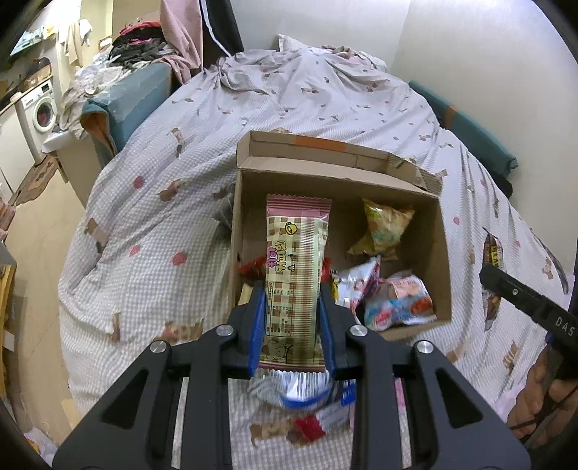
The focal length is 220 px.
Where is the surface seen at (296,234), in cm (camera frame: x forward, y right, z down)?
(12.1, 0.3, 0.1)

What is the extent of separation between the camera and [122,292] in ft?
0.811

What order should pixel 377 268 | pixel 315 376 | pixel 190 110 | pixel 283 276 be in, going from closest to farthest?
pixel 283 276, pixel 315 376, pixel 377 268, pixel 190 110

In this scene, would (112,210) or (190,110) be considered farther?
(190,110)

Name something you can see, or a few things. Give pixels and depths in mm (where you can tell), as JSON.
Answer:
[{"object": "open cardboard box", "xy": [439, 231], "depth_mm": 264}, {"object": "yellow bag", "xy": [383, 230], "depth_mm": 278}, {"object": "teal cushion", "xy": [134, 101], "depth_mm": 328}, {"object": "washing machine", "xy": [40, 109]}, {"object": "checked bedcover", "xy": [152, 231], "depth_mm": 317}]

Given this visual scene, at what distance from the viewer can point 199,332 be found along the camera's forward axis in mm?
244

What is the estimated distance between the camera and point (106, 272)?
267 mm

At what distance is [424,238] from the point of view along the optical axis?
0.974ft

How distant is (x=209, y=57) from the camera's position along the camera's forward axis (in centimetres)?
82.2

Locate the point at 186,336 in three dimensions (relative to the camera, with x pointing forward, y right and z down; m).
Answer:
(0.240, -0.132, 0.133)

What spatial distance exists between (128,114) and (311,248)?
1.514 ft

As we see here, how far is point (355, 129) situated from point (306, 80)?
45.1 cm

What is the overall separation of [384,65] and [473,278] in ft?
4.783

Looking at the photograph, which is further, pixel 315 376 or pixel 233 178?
pixel 233 178

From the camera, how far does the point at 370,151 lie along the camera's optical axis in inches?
15.99

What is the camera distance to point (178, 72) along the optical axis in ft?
1.880

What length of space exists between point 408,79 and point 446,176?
1.260 meters

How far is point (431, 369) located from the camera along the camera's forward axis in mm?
49
